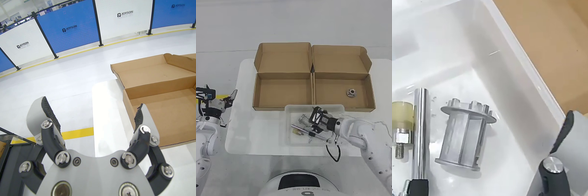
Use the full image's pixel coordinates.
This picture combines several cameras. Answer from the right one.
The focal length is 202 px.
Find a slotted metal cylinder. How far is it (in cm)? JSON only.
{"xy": [464, 136], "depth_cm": 20.6}
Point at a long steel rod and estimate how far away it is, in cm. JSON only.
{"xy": [419, 136], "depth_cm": 22.5}
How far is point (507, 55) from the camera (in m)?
0.18
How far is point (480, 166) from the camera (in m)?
0.23
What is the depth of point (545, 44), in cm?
27.4
